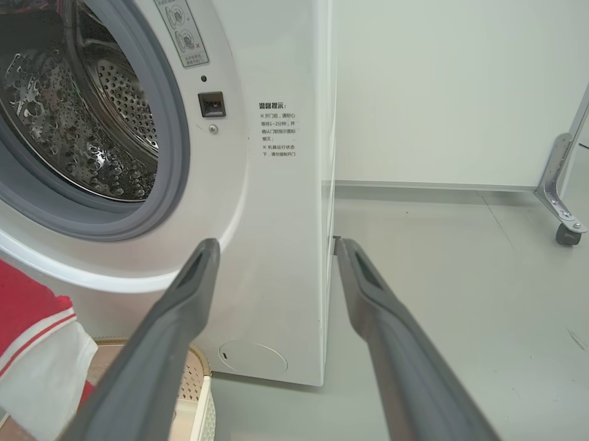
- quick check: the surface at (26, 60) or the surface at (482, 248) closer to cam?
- The surface at (26, 60).
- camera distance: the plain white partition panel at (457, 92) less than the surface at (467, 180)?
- Yes.
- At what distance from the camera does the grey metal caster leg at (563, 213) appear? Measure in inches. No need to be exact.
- 30 inches.
